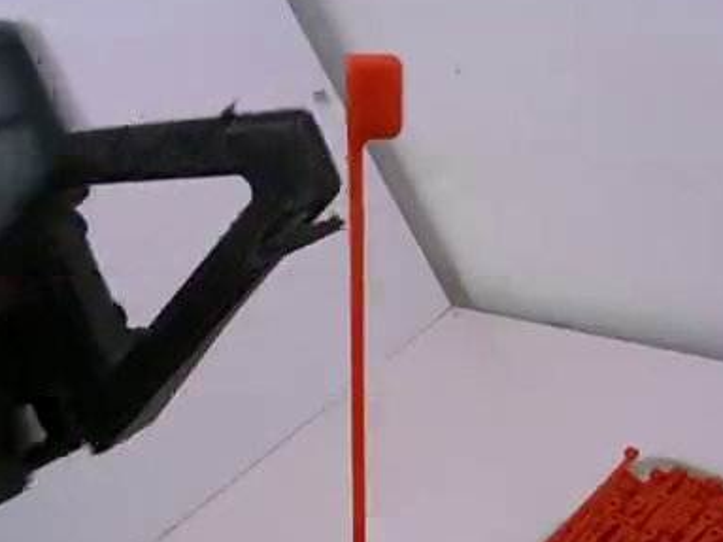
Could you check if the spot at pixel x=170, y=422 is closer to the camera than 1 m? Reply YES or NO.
YES
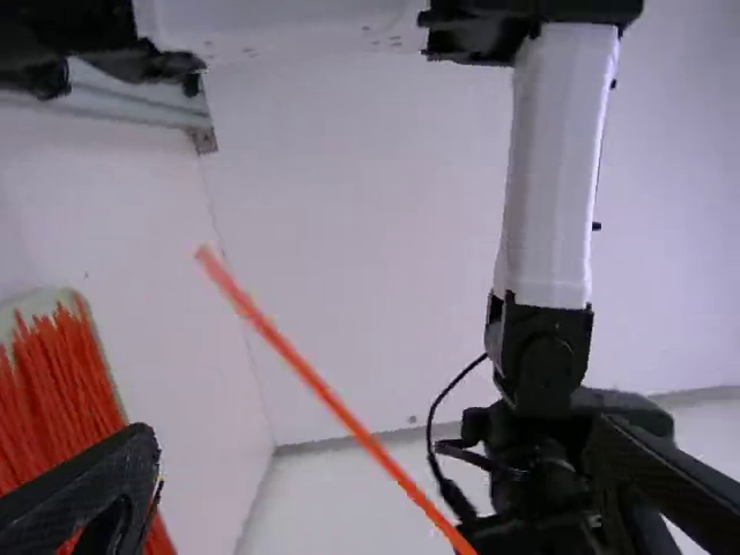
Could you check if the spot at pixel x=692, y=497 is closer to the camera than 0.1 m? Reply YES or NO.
YES
